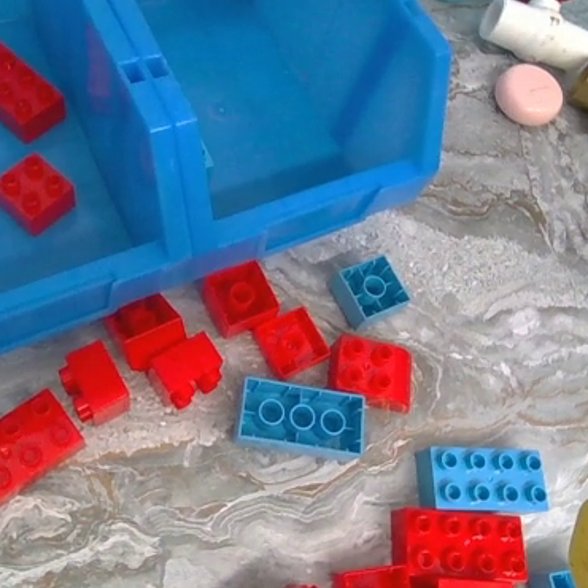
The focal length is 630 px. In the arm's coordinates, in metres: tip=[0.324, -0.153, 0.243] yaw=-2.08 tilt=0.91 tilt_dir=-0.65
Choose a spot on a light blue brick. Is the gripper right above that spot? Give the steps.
Light blue brick: at (285, 417)
Going straight down, the gripper lands at: (177, 582)
Error right in the image ≈ 0.049 m
Error up in the image ≈ 0.078 m
Image right, in the arm's axes = (cos(yaw), sin(yaw)) = (cos(-2.08), sin(-2.08)) = (-0.487, -0.873)
Image up, in the arm's axes = (-sin(yaw), cos(yaw)) = (0.873, -0.487)
Move = error right * image right + error up * image up = 0.049 * (-0.487, -0.873) + 0.078 * (0.873, -0.487) = (0.044, -0.081) m
New position = tip + move = (0.324, -0.153) + (0.044, -0.081) = (0.368, -0.234) m
Distance to move = sqrt(0.044^2 + (-0.081)^2) = 0.092 m
Lined up (within 0.02 m)? 0.092 >= 0.02, so no
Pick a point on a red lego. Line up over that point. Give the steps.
Red lego: at (2, 458)
Going straight down, the gripper lands at: (177, 582)
Error right in the image ≈ -0.084 m
Error up in the image ≈ 0.050 m
Image right, in the arm's axes = (cos(yaw), sin(yaw)) = (cos(-2.08), sin(-2.08)) = (-0.487, -0.873)
Image up, in the arm's axes = (-sin(yaw), cos(yaw)) = (0.873, -0.487)
Move = error right * image right + error up * image up = -0.084 * (-0.487, -0.873) + 0.050 * (0.873, -0.487) = (0.085, 0.049) m
New position = tip + move = (0.324, -0.153) + (0.085, 0.049) = (0.409, -0.104) m
Distance to move = sqrt(0.085^2 + 0.049^2) = 0.098 m
Lined up before moving (within 0.02 m)? 0.098 >= 0.02, so no
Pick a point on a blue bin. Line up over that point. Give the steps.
Blue bin: at (267, 40)
Going straight down, the gripper lands at: (177, 582)
Error right in the image ≈ 0.042 m
Error up in the image ≈ 0.349 m
Image right, in the arm's axes = (cos(yaw), sin(yaw)) = (cos(-2.08), sin(-2.08)) = (-0.487, -0.873)
Image up, in the arm's axes = (-sin(yaw), cos(yaw)) = (0.873, -0.487)
Move = error right * image right + error up * image up = 0.042 * (-0.487, -0.873) + 0.349 * (0.873, -0.487) = (0.284, -0.207) m
New position = tip + move = (0.324, -0.153) + (0.284, -0.207) = (0.608, -0.360) m
Distance to move = sqrt(0.284^2 + (-0.207)^2) = 0.351 m
Lined up before moving (within 0.02 m)? 0.351 >= 0.02, so no
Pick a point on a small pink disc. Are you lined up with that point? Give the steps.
Small pink disc: at (528, 92)
Going straight down, the gripper lands at: (177, 582)
Error right in the image ≈ 0.230 m
Error up in the image ≈ 0.320 m
Image right, in the arm's axes = (cos(yaw), sin(yaw)) = (cos(-2.08), sin(-2.08)) = (-0.487, -0.873)
Image up, in the arm's axes = (-sin(yaw), cos(yaw)) = (0.873, -0.487)
Move = error right * image right + error up * image up = 0.230 * (-0.487, -0.873) + 0.320 * (0.873, -0.487) = (0.167, -0.357) m
New position = tip + move = (0.324, -0.153) + (0.167, -0.357) = (0.491, -0.510) m
Distance to move = sqrt(0.167^2 + (-0.357)^2) = 0.394 m
Lined up (within 0.02 m)? 0.394 >= 0.02, so no
